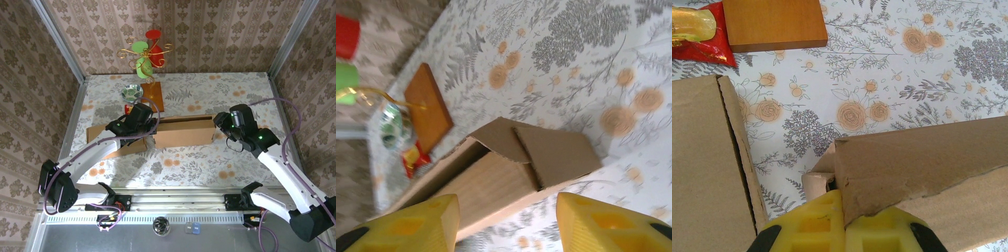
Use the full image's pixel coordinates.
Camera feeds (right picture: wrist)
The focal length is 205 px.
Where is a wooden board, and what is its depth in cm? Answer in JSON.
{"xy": [772, 21], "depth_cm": 25.3}
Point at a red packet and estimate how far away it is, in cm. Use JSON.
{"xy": [703, 47], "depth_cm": 22.3}
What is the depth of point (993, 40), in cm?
38.2
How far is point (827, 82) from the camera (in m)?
0.276
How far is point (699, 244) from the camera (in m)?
0.162
